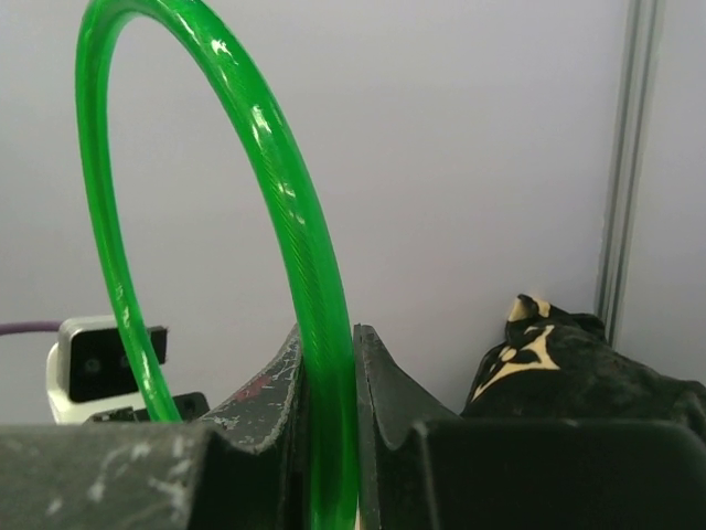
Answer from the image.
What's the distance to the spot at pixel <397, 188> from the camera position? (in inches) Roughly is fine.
about 25 inches
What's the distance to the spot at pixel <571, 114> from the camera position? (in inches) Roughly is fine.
about 27 inches
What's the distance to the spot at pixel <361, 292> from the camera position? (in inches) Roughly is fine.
about 26 inches
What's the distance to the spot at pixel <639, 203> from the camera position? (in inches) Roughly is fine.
about 29 inches
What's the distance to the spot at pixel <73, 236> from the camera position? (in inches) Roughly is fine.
about 20 inches
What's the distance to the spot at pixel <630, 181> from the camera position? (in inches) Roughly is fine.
about 29 inches
